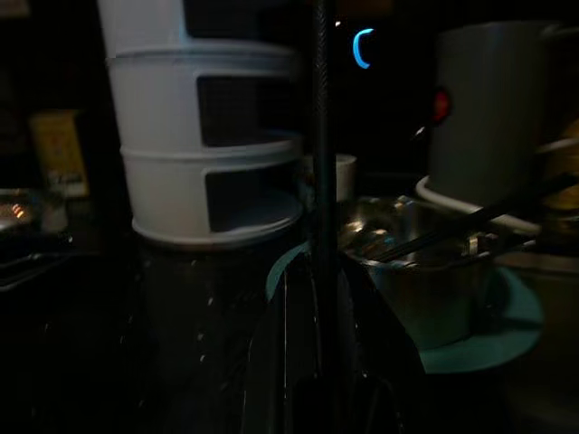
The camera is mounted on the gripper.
Query: Point 447,282 or point 321,234, farther from camera?
a. point 321,234
b. point 447,282
Result: b. point 447,282
Query: What is the direct line distance between point 321,234 and point 232,326?
a. 8.5 inches
b. 16.1 inches
c. 4.4 inches
Result: a. 8.5 inches
Query: What distance is point 277,295 from the camera at?
a. 0.8 inches
b. 1.6 inches
c. 3.3 inches
Result: c. 3.3 inches
Query: From where this photo was taken, how far away is point 226,377?
a. 27.0 inches
b. 18.7 inches
c. 9.1 inches
d. 13.0 inches
Result: c. 9.1 inches
Query: From the camera, how far is point 324,78?
a. 1.7 inches
b. 6.8 inches
c. 3.4 inches
d. 0.9 inches
Result: c. 3.4 inches
